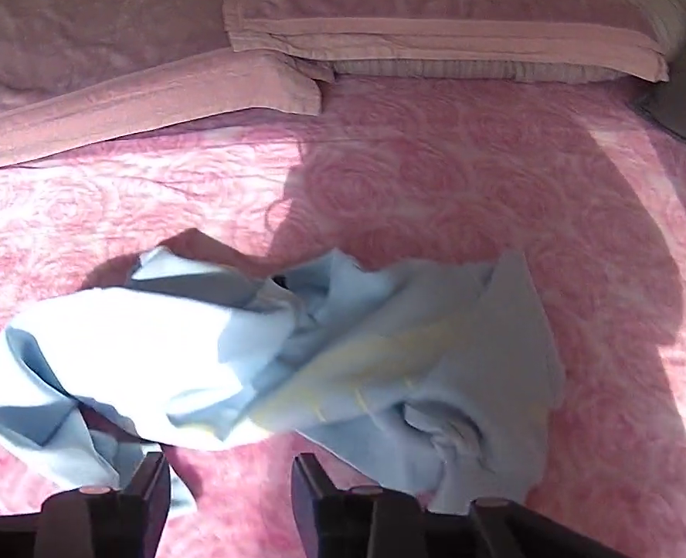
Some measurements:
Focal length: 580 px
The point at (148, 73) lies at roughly 29.3 inches from the camera.
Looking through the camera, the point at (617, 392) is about 21.8 inches away.
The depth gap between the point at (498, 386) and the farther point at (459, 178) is 10.7 inches.
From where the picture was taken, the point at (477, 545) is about 3.4 inches away.
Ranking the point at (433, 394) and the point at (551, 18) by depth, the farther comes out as the point at (551, 18).
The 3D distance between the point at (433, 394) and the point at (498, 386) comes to 2.9 inches.
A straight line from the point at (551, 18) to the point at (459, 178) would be 13.7 inches long.
